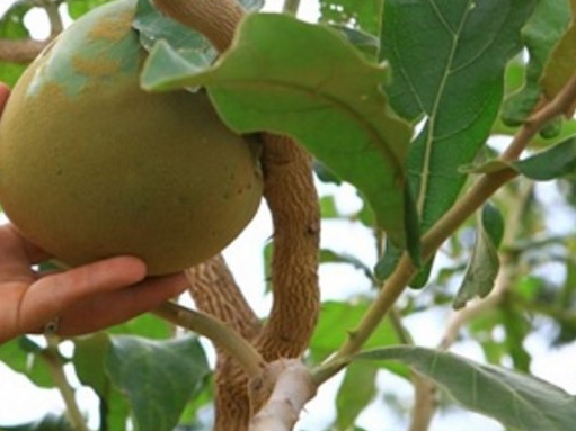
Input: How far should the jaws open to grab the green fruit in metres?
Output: 0.12
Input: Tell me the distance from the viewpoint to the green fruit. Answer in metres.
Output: 1.25
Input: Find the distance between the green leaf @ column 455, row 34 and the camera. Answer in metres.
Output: 1.29
